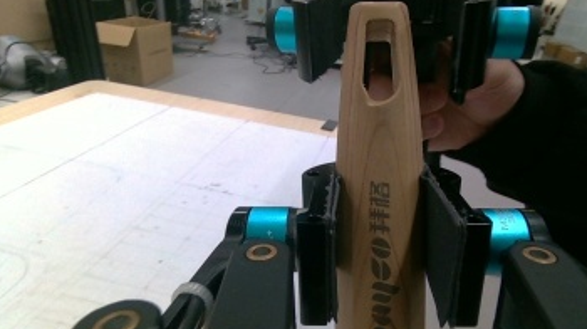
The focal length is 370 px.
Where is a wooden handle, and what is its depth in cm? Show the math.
Position in the image: (379, 158)
Edge pixels: (342, 190), (418, 190)
Size in pixels = 418 - 342 = 76 px
Actual size ≈ 1.7 cm
Depth = focal length * actual size / size in pixels = 370 * 1.7 / 76 = 8.3 cm
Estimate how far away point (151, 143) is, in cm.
45.4
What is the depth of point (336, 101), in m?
2.656
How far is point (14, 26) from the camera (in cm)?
234.7
